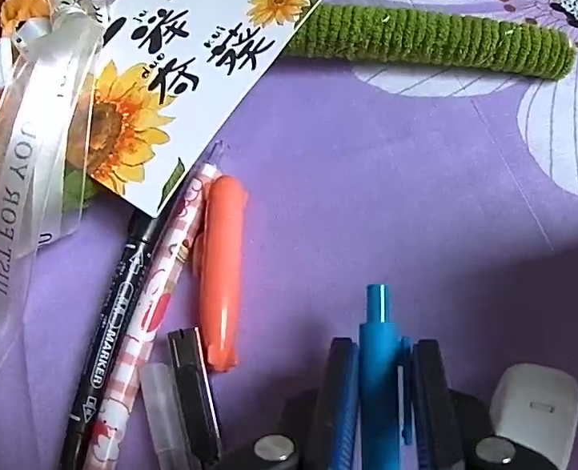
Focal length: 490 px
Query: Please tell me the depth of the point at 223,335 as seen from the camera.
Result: Around 0.148 m.
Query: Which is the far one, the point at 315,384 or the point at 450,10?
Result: The point at 450,10.
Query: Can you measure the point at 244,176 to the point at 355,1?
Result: Around 0.111 m.
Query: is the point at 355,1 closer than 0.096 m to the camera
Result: No.
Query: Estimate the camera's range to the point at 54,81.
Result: Around 0.153 m.
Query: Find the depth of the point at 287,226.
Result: Around 0.173 m.
